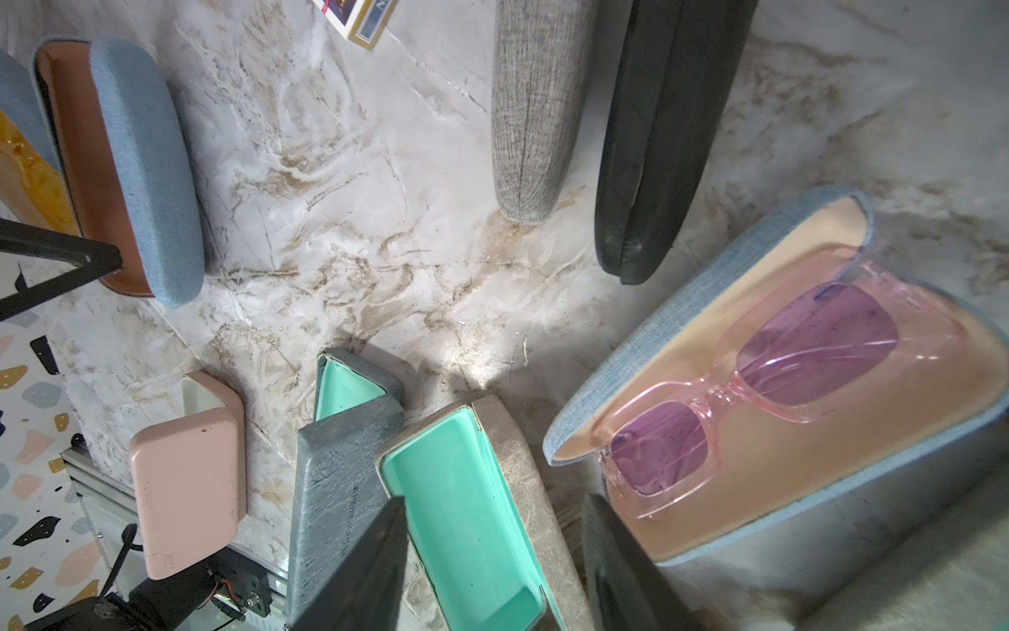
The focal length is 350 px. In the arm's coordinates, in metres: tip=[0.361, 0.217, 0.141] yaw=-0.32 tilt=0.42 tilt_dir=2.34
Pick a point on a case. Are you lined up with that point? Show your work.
Case: pixel (790, 465)
Going straight down, the gripper lands at: (577, 351)
Gap right in the picture ≈ 0.091 m
Gap up in the picture ≈ -0.015 m
Picture right, in the arm's axes = (cos(yaw), sin(yaw)) = (cos(-0.32), sin(-0.32)) = (0.949, -0.315)
Picture up, in the arm's axes = (-sin(yaw), cos(yaw)) = (0.315, 0.949)
Move = gap right × picture right + gap up × picture up = 0.091 × (0.949, -0.315) + (-0.015) × (0.315, 0.949) = (0.082, -0.043) m
Goal = tip + move = (0.361, 0.217) + (0.082, -0.043) = (0.443, 0.174) m
Distance to move = √(0.082² + (-0.043)²) = 0.093 m
Lined up (within 0.02 m)? 0.093 ≥ 0.02, so no
